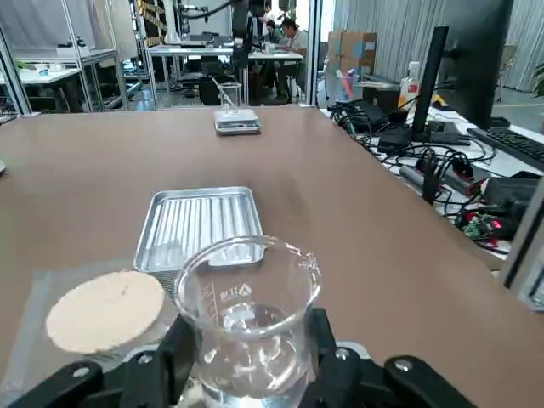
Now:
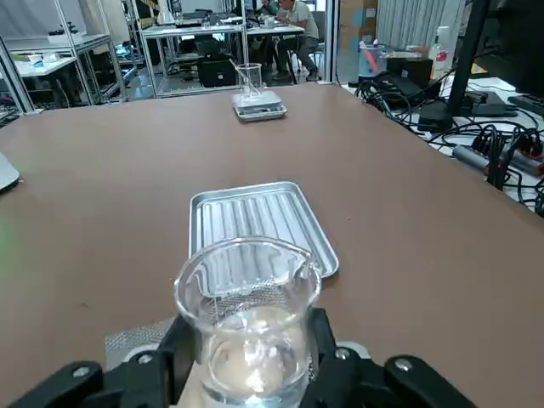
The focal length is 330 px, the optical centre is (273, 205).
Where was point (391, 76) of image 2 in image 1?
[363, 102]
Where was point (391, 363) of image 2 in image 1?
on the gripper
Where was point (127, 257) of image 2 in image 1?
[88, 239]
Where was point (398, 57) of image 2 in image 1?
[370, 86]
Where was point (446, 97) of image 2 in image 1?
[410, 124]
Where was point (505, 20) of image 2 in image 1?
[457, 60]
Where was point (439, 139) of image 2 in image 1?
[392, 160]
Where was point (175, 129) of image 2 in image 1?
[157, 138]
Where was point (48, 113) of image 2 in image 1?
[43, 116]
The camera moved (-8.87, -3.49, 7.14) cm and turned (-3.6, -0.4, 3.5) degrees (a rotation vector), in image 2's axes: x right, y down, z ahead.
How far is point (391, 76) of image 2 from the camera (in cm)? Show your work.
In image 1: (363, 102)
Lens distortion: small
Without the rotation = (363, 102) rotated by (3.6, 0.4, -3.5) degrees = (360, 73)
Parallax in x = 360 − 391 = -31 px
Pixels from centre = 360 − 273 = 87 px
Depth = (focal length × move right − pixels from centre × move ahead) ÷ parallax = (330 × (-8.87) − 87 × 7.14) ÷ (-31) = (-2927.1 − 621.18) ÷ (-31) = -3548.28 ÷ (-31) = 114.5 cm
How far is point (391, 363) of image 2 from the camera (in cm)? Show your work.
In image 1: it moves with the camera, so can't triangulate
Depth by eye ≈ 10.0 cm
